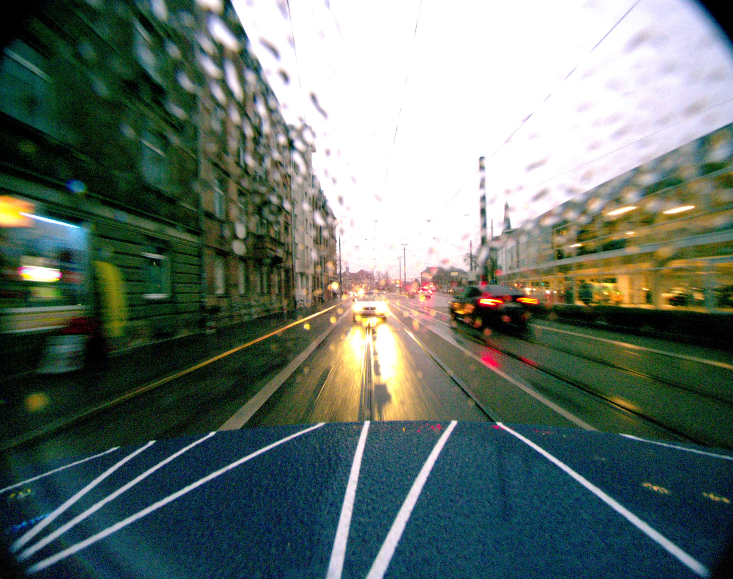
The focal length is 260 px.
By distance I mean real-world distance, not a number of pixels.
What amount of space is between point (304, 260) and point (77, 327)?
20.1m

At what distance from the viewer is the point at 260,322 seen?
13.7 meters

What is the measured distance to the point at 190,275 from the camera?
972 cm

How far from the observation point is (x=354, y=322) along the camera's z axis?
13.0 metres

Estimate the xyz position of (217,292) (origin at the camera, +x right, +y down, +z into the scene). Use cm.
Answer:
(-698, 0, 1195)

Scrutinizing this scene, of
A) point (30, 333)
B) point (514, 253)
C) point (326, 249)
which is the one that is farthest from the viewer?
point (326, 249)

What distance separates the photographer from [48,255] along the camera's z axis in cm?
593

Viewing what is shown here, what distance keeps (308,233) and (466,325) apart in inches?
777

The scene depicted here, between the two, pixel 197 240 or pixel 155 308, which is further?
pixel 197 240

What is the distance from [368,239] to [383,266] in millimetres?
5095

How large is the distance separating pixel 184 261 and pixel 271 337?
4175 mm

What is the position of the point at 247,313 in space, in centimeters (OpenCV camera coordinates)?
(-659, 115, 1405)

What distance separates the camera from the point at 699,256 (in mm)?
11082

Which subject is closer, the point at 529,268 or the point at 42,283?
the point at 42,283

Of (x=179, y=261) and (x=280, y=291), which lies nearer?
(x=179, y=261)

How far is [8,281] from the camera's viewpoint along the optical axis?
506 cm

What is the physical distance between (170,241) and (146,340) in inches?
132

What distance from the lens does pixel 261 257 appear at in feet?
49.7

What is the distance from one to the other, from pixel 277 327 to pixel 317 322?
2.83 metres

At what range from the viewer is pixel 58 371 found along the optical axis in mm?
4861

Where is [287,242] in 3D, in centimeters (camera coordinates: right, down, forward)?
(-685, -425, 2182)

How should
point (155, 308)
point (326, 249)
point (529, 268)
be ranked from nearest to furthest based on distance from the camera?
point (155, 308)
point (529, 268)
point (326, 249)

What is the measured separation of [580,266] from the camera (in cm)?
1722
